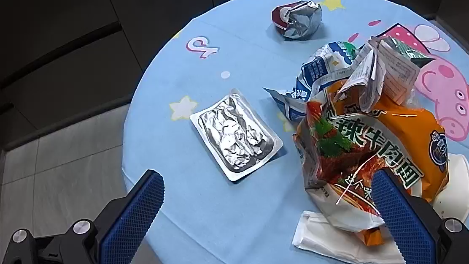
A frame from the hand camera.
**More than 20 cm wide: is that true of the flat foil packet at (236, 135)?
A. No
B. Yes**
A

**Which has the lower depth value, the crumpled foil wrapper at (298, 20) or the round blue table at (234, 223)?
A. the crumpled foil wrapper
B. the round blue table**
B

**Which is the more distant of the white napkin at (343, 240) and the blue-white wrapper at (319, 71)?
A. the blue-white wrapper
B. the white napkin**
A

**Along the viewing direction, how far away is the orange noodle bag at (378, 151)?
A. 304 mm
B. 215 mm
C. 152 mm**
B

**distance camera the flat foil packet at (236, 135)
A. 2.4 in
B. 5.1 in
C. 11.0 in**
C

